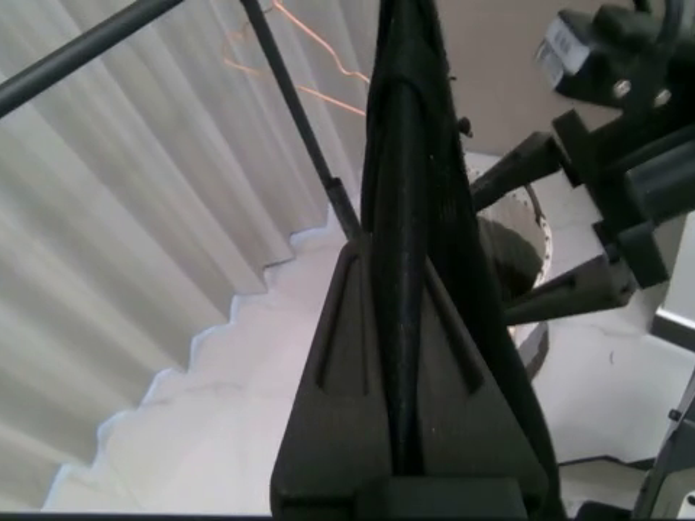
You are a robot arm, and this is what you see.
How far away from the viewer does pixel 61,84 sit?
=> 1.07 meters
How far away from the viewer does pixel 272,293 sit?
=> 1.73 meters
How far away from the viewer does pixel 49,28 sit?
=> 1.00 meters
